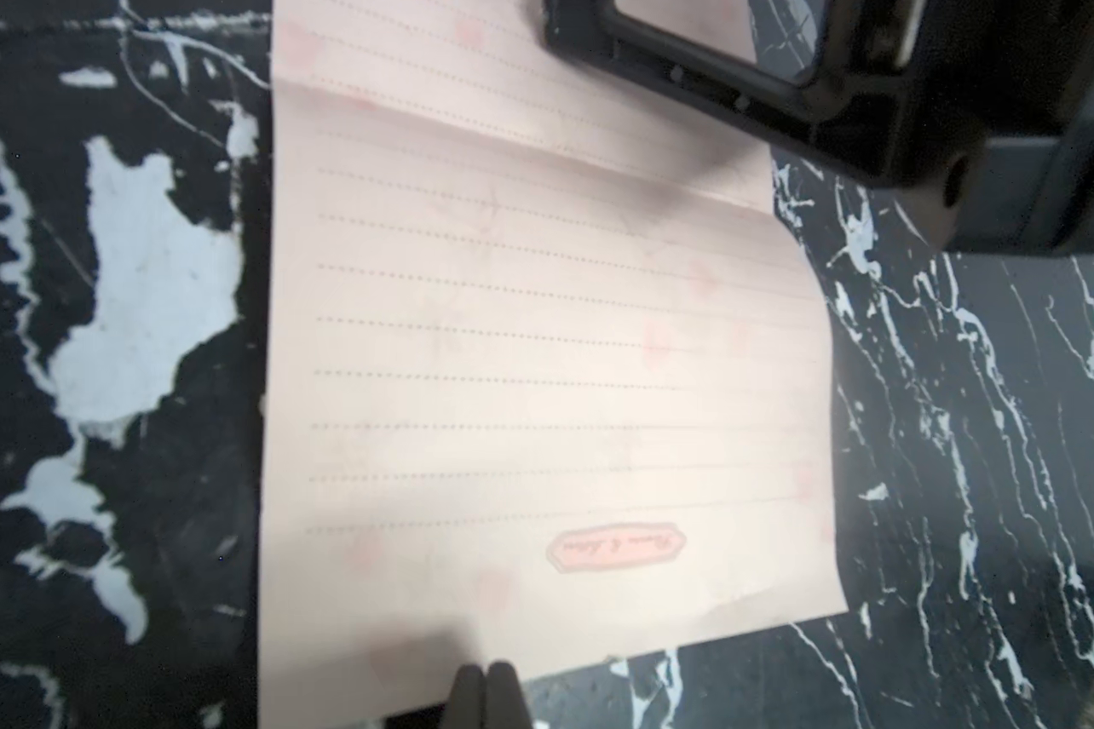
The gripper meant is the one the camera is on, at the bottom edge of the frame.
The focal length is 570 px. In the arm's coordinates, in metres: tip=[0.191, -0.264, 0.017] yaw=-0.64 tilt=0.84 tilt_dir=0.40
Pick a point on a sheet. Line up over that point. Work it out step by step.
Sheet: pixel (548, 450)
Where the gripper would land: (471, 684)
Error right in the picture ~ 0.016 m
Error up in the picture ~ 0.039 m
Picture right, in the arm's axes = (cos(yaw), sin(yaw)) = (cos(-0.64), sin(-0.64)) = (0.802, -0.597)
Picture up, in the arm's axes = (-sin(yaw), cos(yaw)) = (0.597, 0.802)
Move = error right * picture right + error up * picture up = 0.016 * (0.802, -0.597) + 0.039 * (0.597, 0.802) = (0.036, 0.022) m
Target = tip + move = (0.191, -0.264) + (0.036, 0.022) = (0.227, -0.242) m
Length of the move = sqrt(0.036**2 + 0.022**2) = 0.042 m
Already lined up (within 0.02 m)? 0.042 >= 0.02, so no
